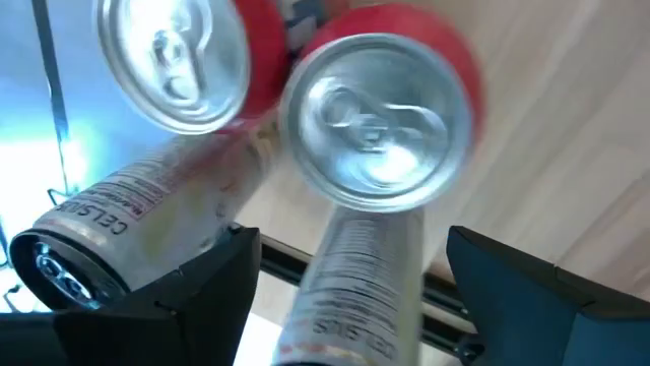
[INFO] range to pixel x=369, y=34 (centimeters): 8.4
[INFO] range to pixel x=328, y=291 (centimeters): 12.6
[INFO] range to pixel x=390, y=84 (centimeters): 8.8
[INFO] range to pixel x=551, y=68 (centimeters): 17.8
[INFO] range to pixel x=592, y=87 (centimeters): 21.3
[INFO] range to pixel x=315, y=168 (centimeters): 10.6
